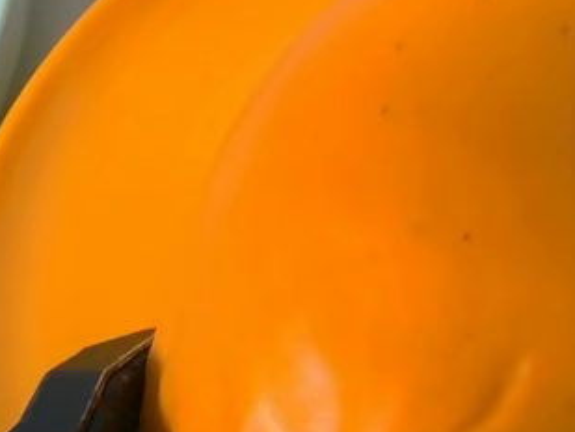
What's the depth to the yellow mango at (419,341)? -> 2.4 inches
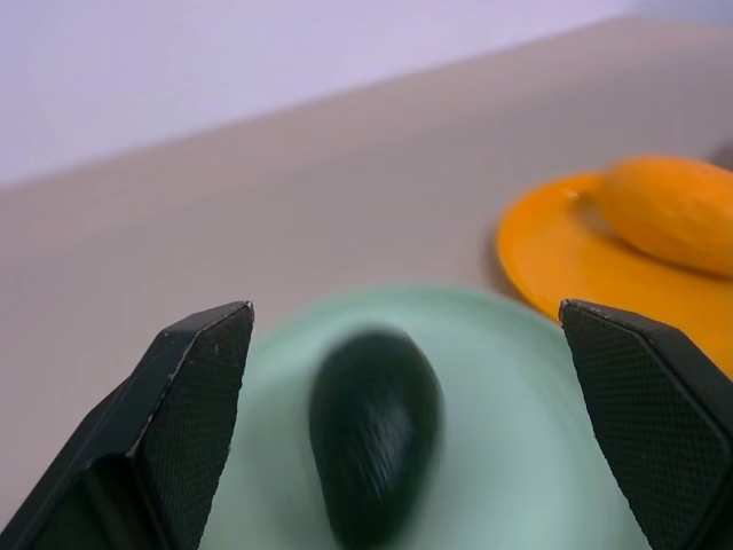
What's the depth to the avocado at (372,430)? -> 6.3 inches
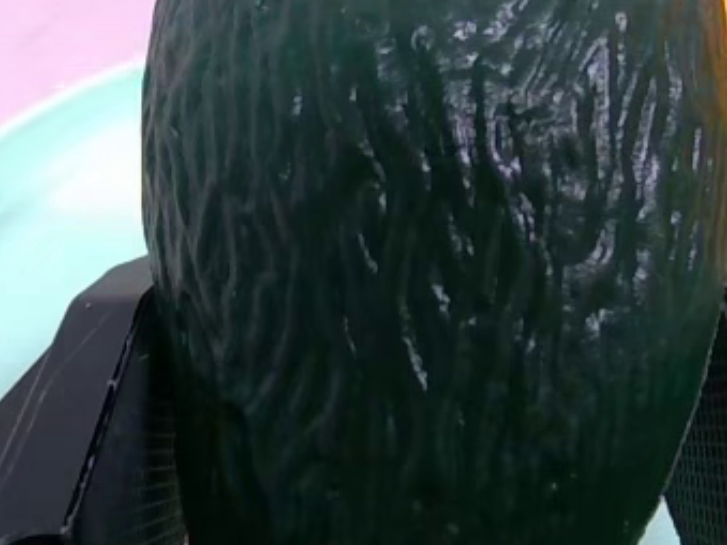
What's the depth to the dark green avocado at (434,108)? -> 2.4 inches
